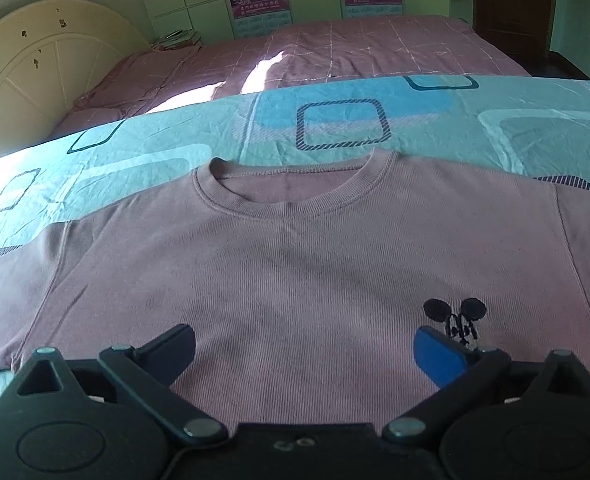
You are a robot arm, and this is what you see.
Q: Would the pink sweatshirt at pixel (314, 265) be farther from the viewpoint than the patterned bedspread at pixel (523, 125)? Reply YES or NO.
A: NO
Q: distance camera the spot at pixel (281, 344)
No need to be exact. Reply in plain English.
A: About 221 mm from the camera.
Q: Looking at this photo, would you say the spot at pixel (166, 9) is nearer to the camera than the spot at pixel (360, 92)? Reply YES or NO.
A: NO
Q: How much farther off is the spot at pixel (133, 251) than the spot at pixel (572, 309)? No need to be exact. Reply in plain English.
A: Around 116 mm, I think.
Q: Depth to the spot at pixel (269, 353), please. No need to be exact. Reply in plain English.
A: Estimated at 218 mm.
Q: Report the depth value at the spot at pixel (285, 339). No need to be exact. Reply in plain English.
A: Roughly 223 mm from the viewpoint.
